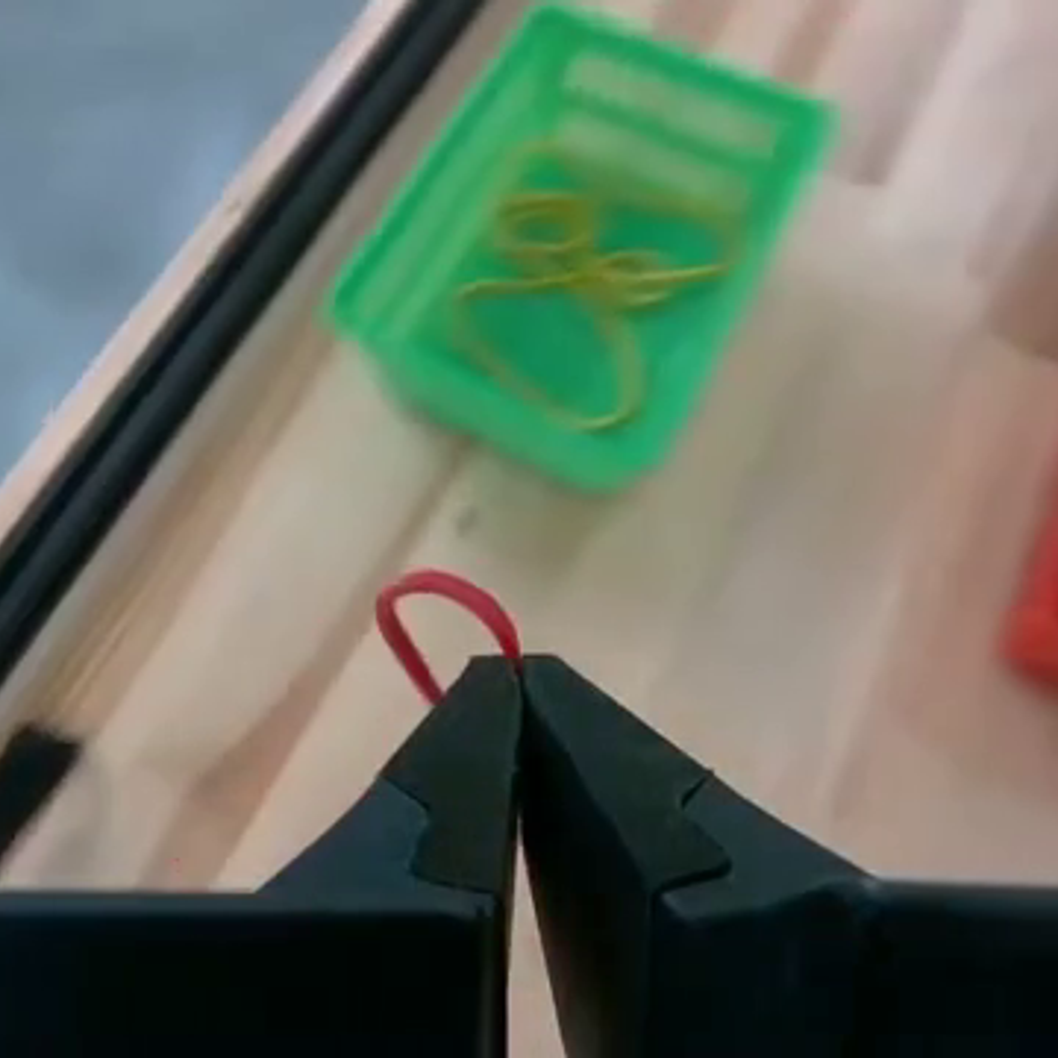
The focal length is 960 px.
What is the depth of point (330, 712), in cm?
30.3
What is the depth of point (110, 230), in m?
1.453
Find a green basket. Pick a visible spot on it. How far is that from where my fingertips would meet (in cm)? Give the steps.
Where the fingertips would meet: at (523, 704), depth ≈ 11.0 cm
Green basket: at (648, 119), depth ≈ 34.0 cm
Ahead = object depth − fingertip depth = 34.0 − 11.0 = 23.0 cm
Right of the fingertips ≈ 6.6 cm
Down from the fingertips ≈ -16.9 cm
Distance = √(ahead² + right² + down²) = √(23.0² + 6.6² + (-16.9)²) = 29.3 cm
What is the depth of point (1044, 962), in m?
0.036
